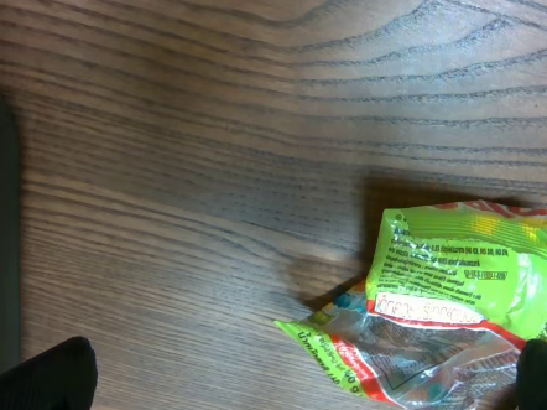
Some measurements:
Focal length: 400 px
fingertip plane to the green packet at (479,268) = 2.6 inches
the green packet at (479,268) left-right relation to gripper = right
